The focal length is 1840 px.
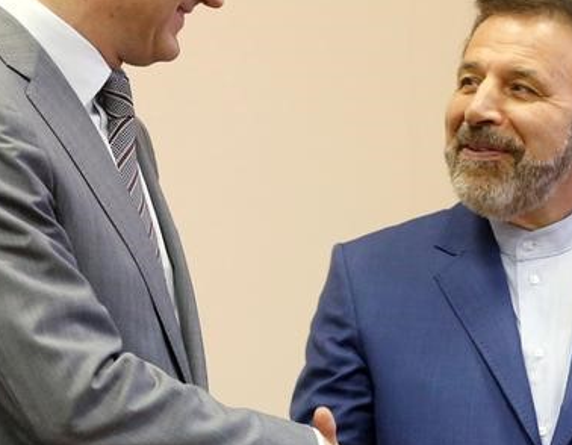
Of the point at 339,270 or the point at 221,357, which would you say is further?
the point at 221,357

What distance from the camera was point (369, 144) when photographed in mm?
4586

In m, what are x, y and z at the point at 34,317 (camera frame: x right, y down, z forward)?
(-0.30, 0.11, 2.20)

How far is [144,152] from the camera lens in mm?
2726

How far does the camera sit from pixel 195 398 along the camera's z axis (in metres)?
2.28

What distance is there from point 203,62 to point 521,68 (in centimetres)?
158

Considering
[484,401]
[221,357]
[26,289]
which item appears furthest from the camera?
[221,357]

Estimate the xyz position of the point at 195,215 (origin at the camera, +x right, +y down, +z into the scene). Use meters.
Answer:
(-0.21, -0.02, 4.38)

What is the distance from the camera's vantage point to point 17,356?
2.20 m

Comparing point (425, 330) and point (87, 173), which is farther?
point (425, 330)

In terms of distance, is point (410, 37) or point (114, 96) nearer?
point (114, 96)

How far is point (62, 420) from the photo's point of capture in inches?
86.3

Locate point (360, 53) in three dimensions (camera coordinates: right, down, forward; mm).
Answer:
(187, -421, 4573)

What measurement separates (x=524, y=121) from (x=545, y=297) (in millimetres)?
284

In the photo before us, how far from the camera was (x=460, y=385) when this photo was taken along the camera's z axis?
276 cm

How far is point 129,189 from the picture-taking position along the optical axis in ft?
8.18

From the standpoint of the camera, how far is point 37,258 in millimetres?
2215

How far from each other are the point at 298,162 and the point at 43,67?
6.98ft

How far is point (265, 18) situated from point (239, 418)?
2300 millimetres

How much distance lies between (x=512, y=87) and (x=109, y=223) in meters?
0.86

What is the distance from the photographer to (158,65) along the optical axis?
14.2 ft

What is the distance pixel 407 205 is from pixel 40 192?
244cm

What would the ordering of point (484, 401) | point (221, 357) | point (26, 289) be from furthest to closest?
point (221, 357), point (484, 401), point (26, 289)
